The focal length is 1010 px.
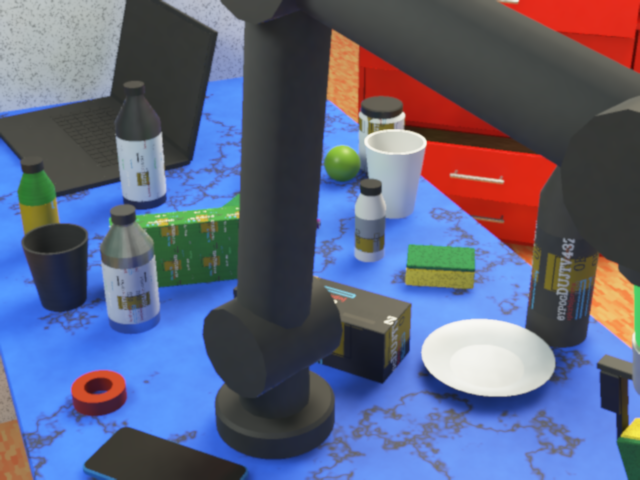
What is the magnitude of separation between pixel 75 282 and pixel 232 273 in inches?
8.21

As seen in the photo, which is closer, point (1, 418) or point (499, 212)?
point (1, 418)

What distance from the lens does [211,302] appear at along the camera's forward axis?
1323 mm

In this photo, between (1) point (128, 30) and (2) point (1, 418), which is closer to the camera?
(1) point (128, 30)

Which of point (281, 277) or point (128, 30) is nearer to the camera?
point (281, 277)

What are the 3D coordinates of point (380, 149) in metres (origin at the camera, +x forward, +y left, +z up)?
(1.545, -0.092, 0.138)

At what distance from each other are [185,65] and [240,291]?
2.600 ft

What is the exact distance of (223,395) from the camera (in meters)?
1.093

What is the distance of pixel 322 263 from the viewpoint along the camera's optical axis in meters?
1.411

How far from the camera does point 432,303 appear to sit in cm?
131.9

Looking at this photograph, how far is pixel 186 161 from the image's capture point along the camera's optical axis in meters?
1.694

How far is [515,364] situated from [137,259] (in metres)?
0.466

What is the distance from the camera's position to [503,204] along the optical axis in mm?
2861

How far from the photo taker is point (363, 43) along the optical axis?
758mm

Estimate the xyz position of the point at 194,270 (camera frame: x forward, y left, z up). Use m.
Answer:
(1.353, 0.168, -0.041)

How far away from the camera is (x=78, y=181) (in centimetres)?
162.0

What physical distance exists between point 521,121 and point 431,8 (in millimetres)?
109
